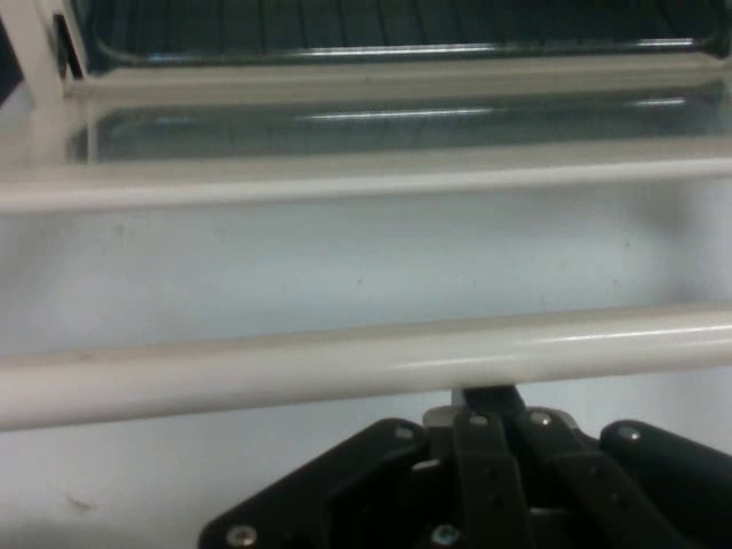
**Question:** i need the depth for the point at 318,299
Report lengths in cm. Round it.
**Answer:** 37 cm.

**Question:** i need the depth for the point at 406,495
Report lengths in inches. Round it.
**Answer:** 5 in.

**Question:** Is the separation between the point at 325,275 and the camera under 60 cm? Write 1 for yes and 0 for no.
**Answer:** 1

